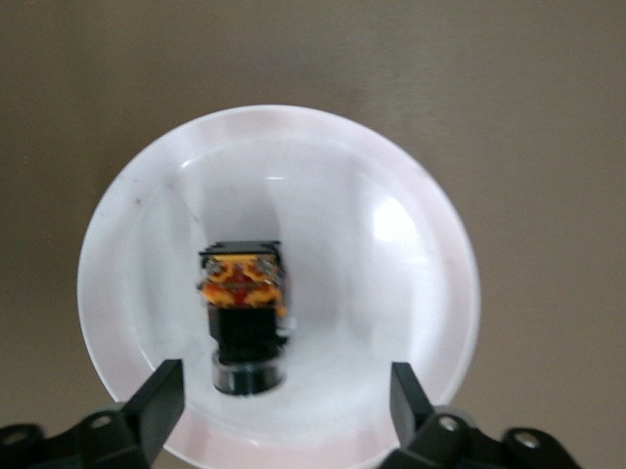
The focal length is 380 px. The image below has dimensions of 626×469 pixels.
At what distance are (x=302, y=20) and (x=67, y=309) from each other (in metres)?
0.187

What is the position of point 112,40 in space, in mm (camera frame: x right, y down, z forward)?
(-93, -90, 172)

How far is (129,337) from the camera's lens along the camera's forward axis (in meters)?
0.192

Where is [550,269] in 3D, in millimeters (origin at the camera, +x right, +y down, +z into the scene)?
(118, 17, 189)

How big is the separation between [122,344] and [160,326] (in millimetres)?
20

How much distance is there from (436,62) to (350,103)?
4.3cm

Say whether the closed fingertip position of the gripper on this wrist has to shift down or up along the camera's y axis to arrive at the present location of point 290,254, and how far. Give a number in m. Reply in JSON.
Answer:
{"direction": "up", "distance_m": 0.051}

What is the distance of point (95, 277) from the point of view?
0.179 m

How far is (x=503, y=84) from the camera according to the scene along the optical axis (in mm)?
172

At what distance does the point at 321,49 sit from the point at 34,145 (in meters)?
0.145

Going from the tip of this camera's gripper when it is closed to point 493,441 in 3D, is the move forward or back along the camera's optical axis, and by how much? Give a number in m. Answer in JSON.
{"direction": "back", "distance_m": 0.057}

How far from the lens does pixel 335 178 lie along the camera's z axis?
0.580 feet

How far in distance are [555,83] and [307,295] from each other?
0.152 meters

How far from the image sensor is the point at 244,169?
176 millimetres

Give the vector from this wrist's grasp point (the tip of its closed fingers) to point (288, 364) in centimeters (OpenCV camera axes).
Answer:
(-0.4, 0.8, 3.5)

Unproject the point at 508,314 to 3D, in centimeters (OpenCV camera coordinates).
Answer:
(9.9, 4.0, 19.4)

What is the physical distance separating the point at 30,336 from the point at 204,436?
0.355ft

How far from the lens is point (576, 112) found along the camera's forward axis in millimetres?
173

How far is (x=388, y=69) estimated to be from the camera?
0.563 feet

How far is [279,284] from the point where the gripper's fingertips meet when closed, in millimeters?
39

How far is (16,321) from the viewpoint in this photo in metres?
0.201

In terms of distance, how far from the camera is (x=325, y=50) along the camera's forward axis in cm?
17.1
